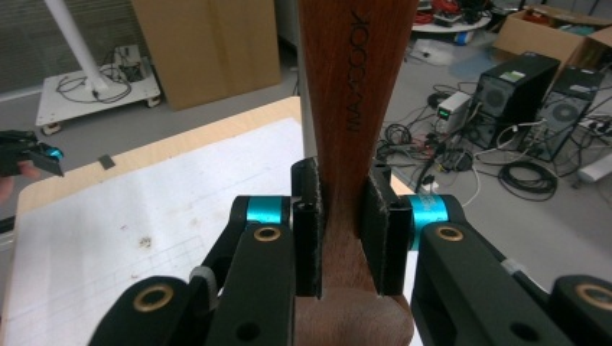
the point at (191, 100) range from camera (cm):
196.6
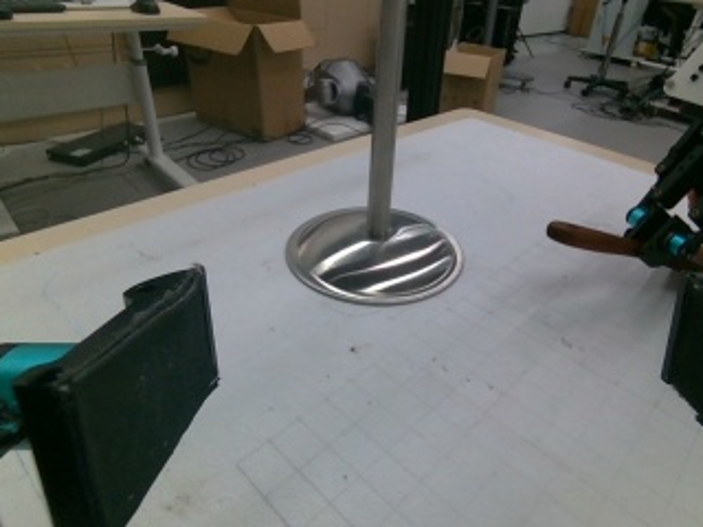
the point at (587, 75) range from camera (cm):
371.3
